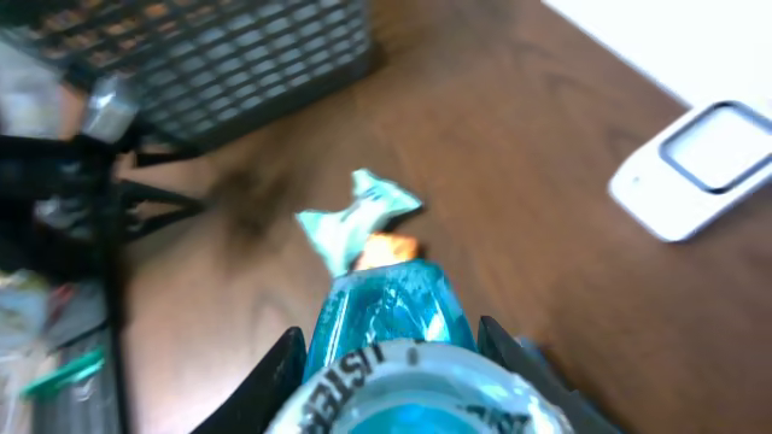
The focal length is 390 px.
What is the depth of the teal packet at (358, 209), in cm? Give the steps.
Real size ≈ 12.1 cm
Edge pixels: (315, 249), (391, 181)
Size in the image = sqrt((391 - 315)^2 + (249 - 181)^2) = 102 px
Depth = focal length * real size / size in the image = 390 * 12.1 / 102 = 46.3 cm
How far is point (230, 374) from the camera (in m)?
0.406
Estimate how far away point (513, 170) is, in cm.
47.8
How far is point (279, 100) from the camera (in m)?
0.539
